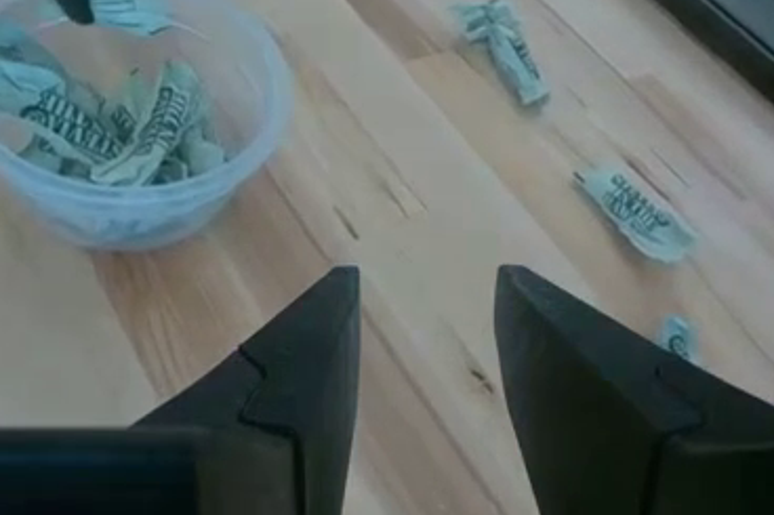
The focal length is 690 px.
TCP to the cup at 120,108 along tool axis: 0.14m
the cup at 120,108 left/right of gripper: Left
